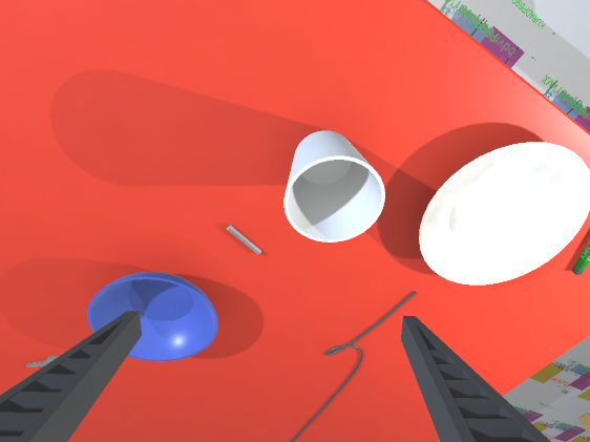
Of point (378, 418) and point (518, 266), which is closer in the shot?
point (518, 266)

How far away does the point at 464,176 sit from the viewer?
388 millimetres

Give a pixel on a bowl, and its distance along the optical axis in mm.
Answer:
(162, 314), 487 mm

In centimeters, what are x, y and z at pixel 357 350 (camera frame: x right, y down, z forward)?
(8.6, 17.7, 55.6)

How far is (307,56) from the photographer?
33.2 centimetres

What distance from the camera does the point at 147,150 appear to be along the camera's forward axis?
14.65 inches

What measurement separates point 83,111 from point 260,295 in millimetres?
262

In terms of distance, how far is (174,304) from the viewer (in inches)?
18.88

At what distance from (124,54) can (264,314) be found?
317mm

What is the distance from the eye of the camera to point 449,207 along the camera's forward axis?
1.377 feet

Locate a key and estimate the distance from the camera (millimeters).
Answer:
(41, 363), 526 millimeters

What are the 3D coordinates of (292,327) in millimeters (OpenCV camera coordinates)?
(-3, 135, 520)

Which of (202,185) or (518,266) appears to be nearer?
(202,185)

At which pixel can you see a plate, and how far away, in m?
(506, 213), 0.430 m

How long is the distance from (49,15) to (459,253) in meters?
0.433

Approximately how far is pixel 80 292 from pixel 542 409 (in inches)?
93.58

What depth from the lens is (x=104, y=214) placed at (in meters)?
0.408

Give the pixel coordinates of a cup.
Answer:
[332, 189]

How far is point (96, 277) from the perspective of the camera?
1.490 feet

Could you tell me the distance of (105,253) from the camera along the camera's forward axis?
0.436 metres

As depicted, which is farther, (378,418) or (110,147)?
(378,418)
